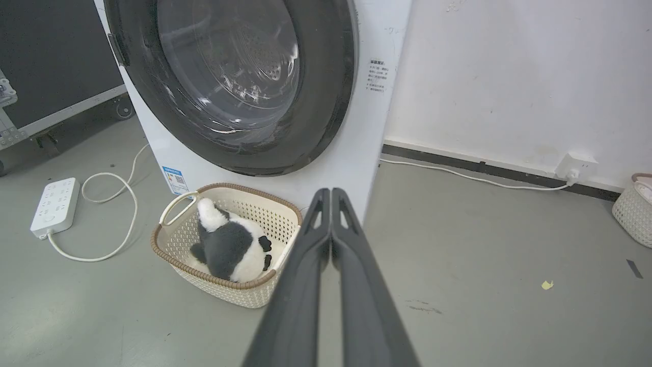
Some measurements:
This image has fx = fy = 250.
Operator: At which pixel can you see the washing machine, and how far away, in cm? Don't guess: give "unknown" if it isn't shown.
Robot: [367, 133], 45.3 cm
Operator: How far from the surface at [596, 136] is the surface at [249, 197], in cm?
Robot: 112.3 cm
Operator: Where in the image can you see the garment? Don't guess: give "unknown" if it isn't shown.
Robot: unknown
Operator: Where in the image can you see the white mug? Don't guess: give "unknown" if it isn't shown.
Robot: unknown
